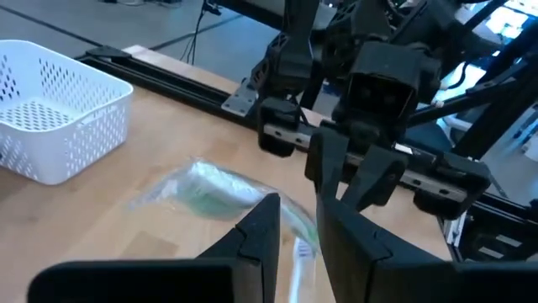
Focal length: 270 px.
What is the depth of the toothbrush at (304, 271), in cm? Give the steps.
Real size ≈ 2.6 cm
Edge pixels: (293, 270), (314, 272)
Size in pixels = √((314 - 293)² + (272 - 270)²) = 21 px
Depth = focal length × real size / size in pixels = 270 × 2.6 / 21 = 33.4 cm
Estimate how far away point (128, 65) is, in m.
0.565
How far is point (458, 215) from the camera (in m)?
0.211
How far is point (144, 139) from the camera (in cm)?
42.4
